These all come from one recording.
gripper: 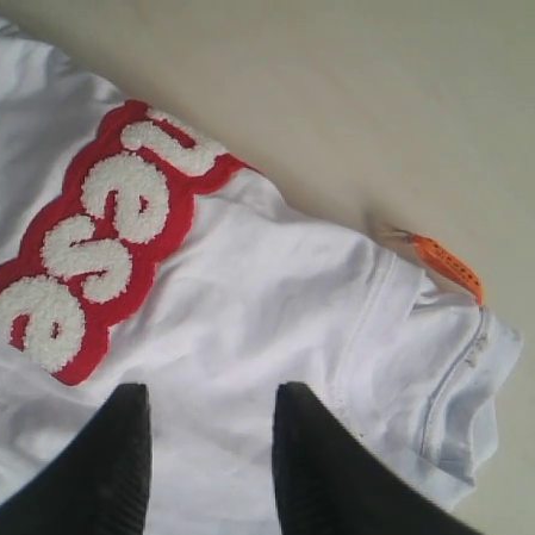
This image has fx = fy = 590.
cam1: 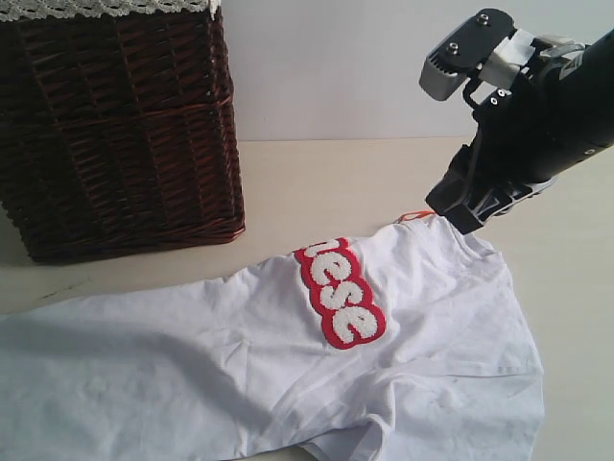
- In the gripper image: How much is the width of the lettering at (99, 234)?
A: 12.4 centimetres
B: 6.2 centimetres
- B: 6.2 centimetres
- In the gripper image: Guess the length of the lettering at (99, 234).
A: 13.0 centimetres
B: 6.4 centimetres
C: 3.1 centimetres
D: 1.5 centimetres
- A: 13.0 centimetres
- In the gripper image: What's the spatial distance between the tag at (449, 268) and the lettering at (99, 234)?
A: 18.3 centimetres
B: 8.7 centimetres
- A: 18.3 centimetres
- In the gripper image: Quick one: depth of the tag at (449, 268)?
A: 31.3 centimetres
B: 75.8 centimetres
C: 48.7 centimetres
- A: 31.3 centimetres
